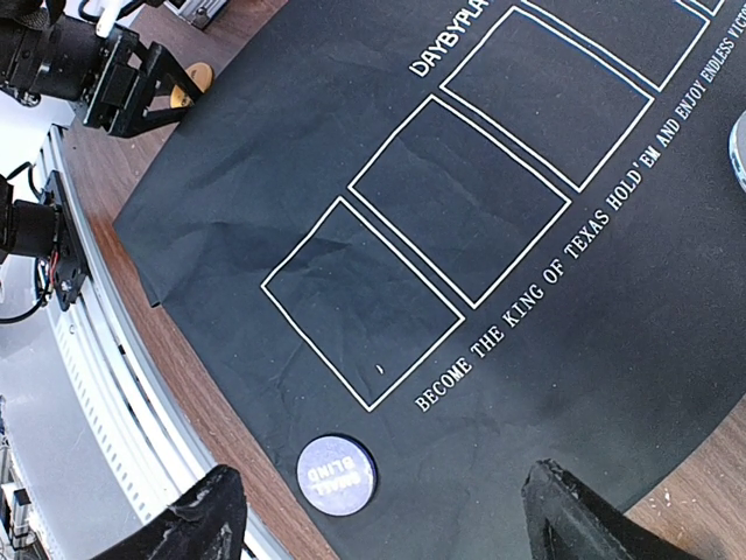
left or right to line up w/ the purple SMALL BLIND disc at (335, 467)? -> My answer: left.
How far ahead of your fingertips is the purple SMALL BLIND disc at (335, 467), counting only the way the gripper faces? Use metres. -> About 0.081 metres.
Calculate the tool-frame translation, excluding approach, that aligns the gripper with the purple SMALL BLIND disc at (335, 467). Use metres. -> Shift 0.026 metres to the left and 0.090 metres down.
